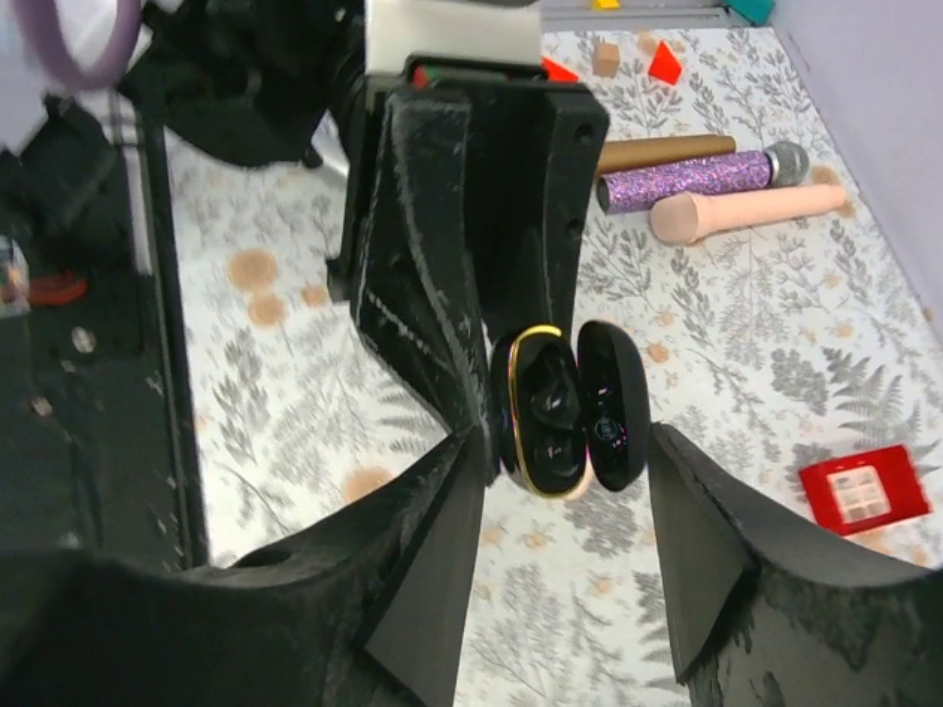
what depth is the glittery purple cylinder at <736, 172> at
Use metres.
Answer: 0.660 metres.
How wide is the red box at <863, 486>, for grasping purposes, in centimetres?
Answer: 6.6 centimetres.
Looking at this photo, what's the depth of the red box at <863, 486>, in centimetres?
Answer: 58.8 centimetres.
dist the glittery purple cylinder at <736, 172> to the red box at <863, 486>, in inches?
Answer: 13.1 inches.
